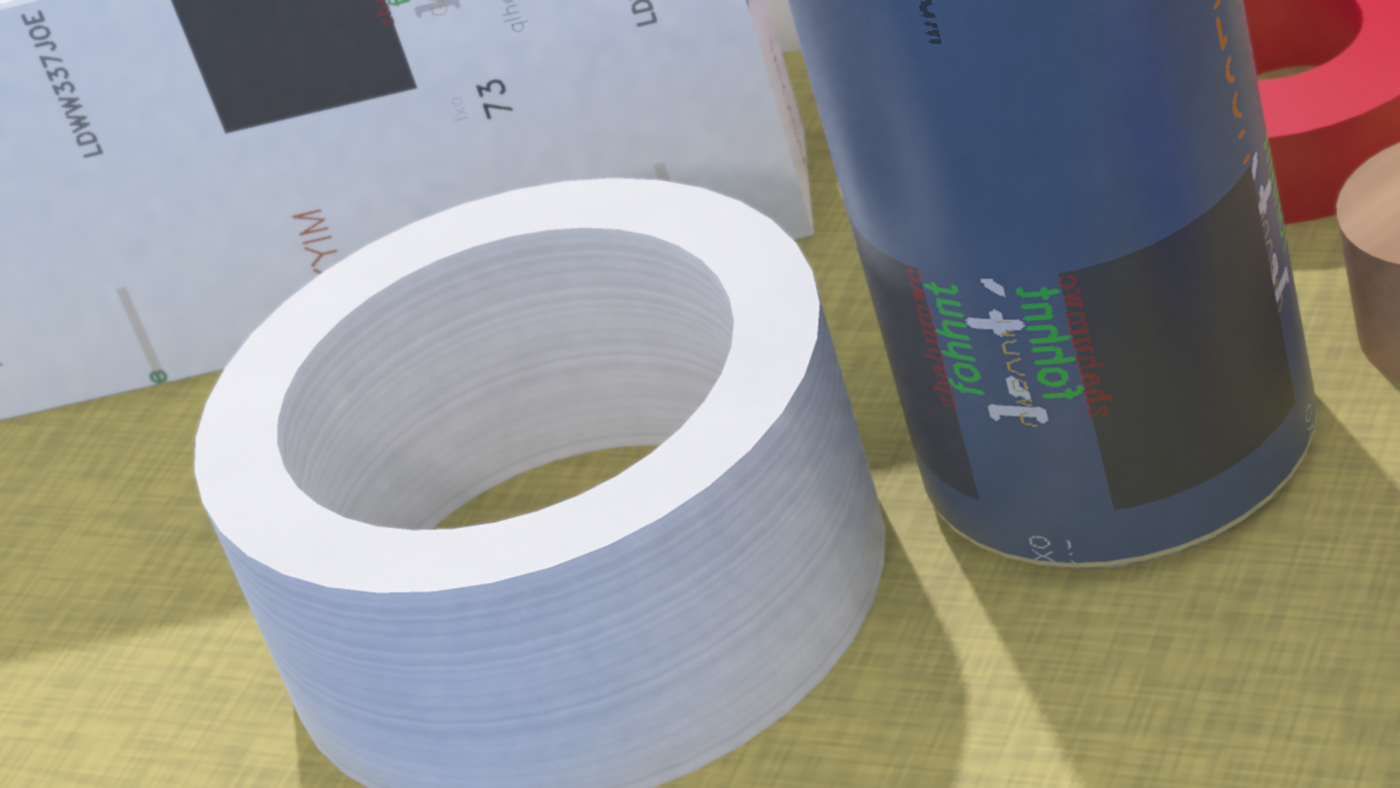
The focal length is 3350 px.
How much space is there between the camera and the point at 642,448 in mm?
591

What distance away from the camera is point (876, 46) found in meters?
0.478

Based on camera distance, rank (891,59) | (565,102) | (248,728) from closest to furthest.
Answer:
(891,59)
(248,728)
(565,102)

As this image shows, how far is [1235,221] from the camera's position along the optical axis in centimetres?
50.3

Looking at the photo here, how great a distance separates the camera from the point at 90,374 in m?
0.643

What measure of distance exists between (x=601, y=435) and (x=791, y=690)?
3.23 inches

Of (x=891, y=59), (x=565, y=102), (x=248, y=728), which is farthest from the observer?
(x=565, y=102)

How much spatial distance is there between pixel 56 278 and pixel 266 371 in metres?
0.092

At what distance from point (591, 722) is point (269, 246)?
0.152m

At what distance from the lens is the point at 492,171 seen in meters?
0.617

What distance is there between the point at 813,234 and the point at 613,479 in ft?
0.436

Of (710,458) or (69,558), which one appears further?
(69,558)

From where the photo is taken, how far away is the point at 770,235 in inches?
21.51

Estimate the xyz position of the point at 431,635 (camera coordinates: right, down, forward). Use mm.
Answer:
(-40, 36, 503)

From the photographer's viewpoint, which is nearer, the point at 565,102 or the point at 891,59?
the point at 891,59

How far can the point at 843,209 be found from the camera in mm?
633

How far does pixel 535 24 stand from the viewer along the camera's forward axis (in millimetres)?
599

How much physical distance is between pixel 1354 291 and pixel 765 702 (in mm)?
121

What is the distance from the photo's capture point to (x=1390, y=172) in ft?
1.821

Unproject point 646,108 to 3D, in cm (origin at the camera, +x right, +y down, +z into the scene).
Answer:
(-1.0, -5.2, 61.0)

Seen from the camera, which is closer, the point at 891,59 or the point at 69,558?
the point at 891,59

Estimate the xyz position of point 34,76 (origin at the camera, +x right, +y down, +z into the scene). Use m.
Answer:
(-0.119, -0.057, 0.602)
